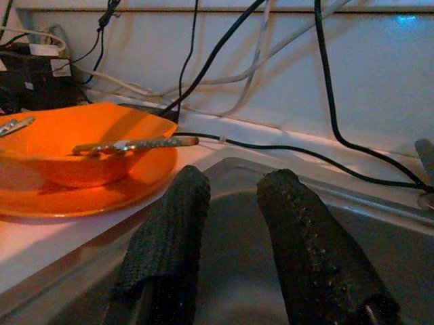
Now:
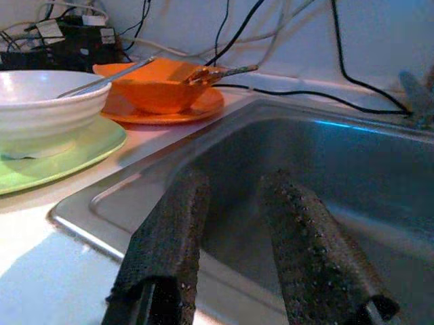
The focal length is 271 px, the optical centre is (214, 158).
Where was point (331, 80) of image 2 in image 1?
[321, 135]
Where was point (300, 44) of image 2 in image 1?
[281, 89]
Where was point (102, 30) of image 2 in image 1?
[52, 61]
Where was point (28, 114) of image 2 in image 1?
out of view
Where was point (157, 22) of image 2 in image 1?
[117, 53]
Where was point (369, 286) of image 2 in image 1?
on the gripper
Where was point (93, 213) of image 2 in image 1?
out of view
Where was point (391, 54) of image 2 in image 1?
[399, 110]
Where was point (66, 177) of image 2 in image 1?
out of view
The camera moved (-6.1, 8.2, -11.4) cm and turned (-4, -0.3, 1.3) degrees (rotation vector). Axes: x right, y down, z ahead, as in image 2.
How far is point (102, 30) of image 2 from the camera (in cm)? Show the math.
Match in image 1: (52, 61)
Lens distortion: small
Corrected for the turn = (52, 61) rotated by (4, 0.3, -1.3) degrees = (47, 43)
Parallax in x = 47 - 102 = -55 px
Pixels from centre = 47 - 214 = -167 px
Depth = (focal length * move right - pixels from centre * move ahead) / parallax = (271 * (-6.1) - (-167) * (-11.4)) / (-55) = (-1653.1 - 1903.8) / (-55) = -3556.9 / (-55) = 64.7 cm
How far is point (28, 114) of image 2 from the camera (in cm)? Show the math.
Match in image 1: out of view, so can't triangulate
Estimated depth: about 21.2 cm
